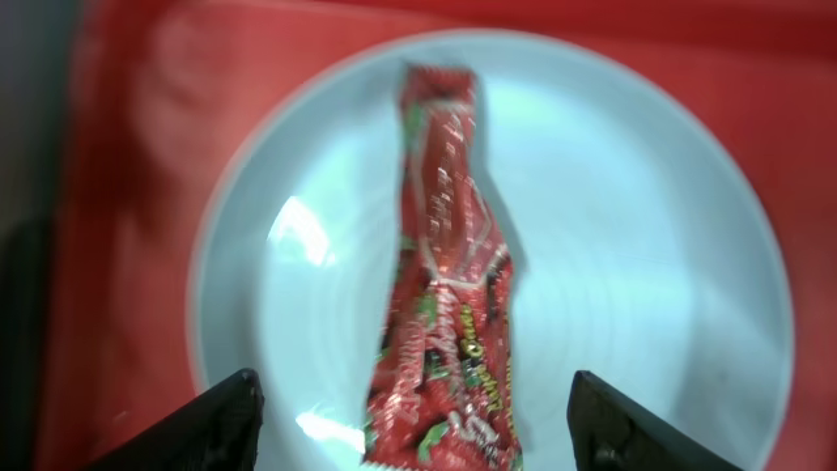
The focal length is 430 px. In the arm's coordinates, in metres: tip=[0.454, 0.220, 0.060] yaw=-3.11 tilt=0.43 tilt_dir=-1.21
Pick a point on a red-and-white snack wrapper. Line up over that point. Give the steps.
Red-and-white snack wrapper: pixel (444, 329)
Where the gripper would land: (435, 338)
Error right in the picture ≈ 0.002 m
Error up in the picture ≈ 0.003 m
Picture right, in the arm's axes = (cos(yaw), sin(yaw)) = (cos(-3.11), sin(-3.11)) = (-1.000, -0.032)
Picture up, in the arm's axes = (-sin(yaw), cos(yaw)) = (0.032, -1.000)
Move = error right × picture right + error up × picture up = 0.002 × (-1.000, -0.032) + 0.003 × (0.032, -1.000) = (-0.002, -0.003) m
Goal = tip + move = (0.454, 0.220) + (-0.002, -0.003) = (0.452, 0.217) m
Length of the move = √((-0.002)² + (-0.003)²) = 0.004 m
Lined up to begin with (within 0.02 m)? 0.004 < 0.02, so yes
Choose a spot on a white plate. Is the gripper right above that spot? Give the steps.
White plate: pixel (628, 249)
Where the gripper would land: (435, 338)
Error right in the picture ≈ 0.060 m
Error up in the picture ≈ 0.030 m
Picture right, in the arm's axes = (cos(yaw), sin(yaw)) = (cos(-3.11), sin(-3.11)) = (-1.000, -0.032)
Picture up, in the arm's axes = (-sin(yaw), cos(yaw)) = (0.032, -1.000)
Move = error right × picture right + error up × picture up = 0.060 × (-1.000, -0.032) + 0.030 × (0.032, -1.000) = (-0.059, -0.032) m
Goal = tip + move = (0.454, 0.220) + (-0.059, -0.032) = (0.395, 0.188) m
Length of the move = √((-0.059)² + (-0.032)²) = 0.067 m
Lined up (within 0.02 m)? 0.067 ≥ 0.02, so no
